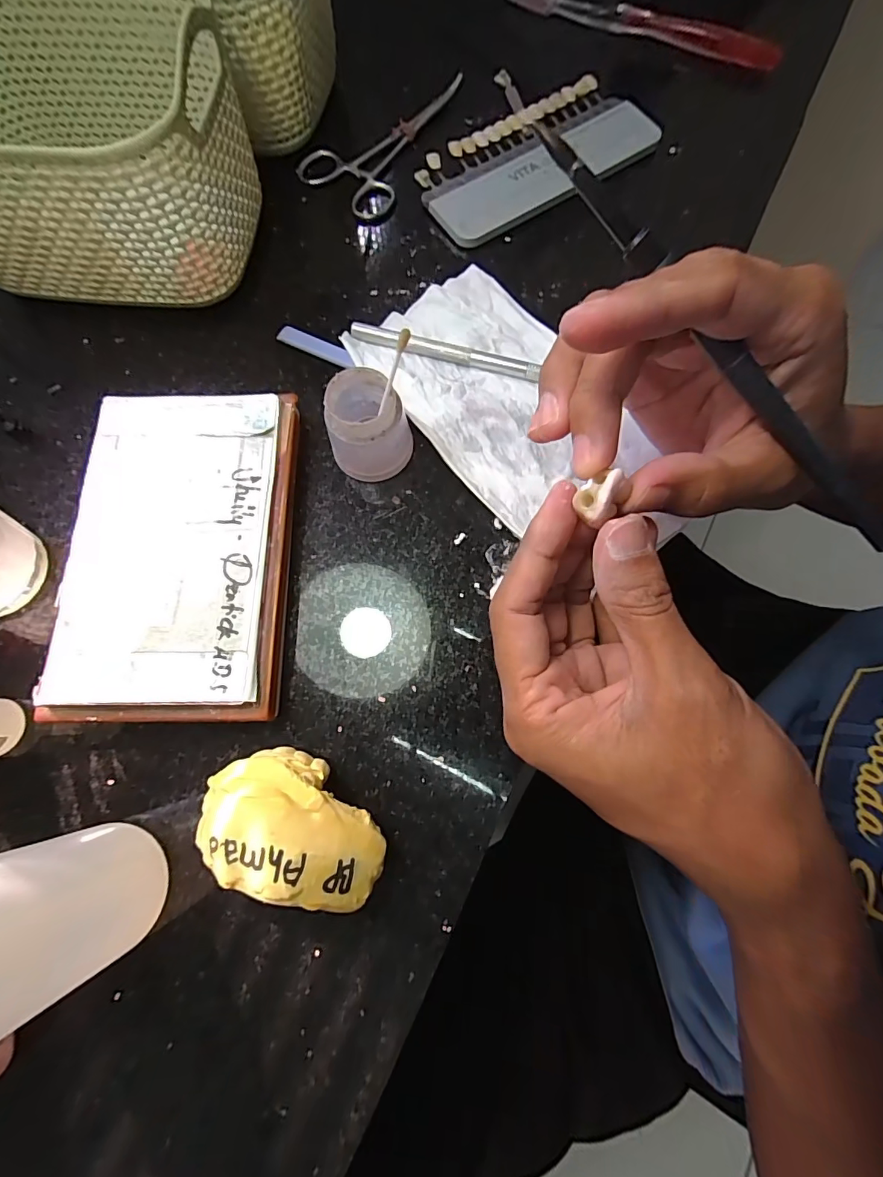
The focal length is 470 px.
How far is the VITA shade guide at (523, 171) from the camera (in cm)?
28.3
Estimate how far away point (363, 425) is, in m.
0.203
